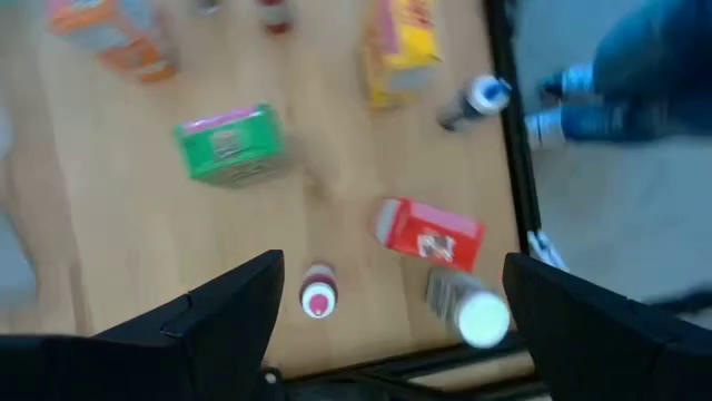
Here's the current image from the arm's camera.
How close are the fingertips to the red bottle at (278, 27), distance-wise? Around 34.3 centimeters, I'd say.
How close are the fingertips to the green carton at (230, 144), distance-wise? Around 19.2 centimeters, I'd say.
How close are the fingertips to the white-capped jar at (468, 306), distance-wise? Around 21.6 centimeters, I'd say.
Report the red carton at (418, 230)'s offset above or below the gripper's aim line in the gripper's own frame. Go 5.8 centimeters down.
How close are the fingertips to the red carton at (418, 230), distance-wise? Around 17.0 centimeters, I'd say.
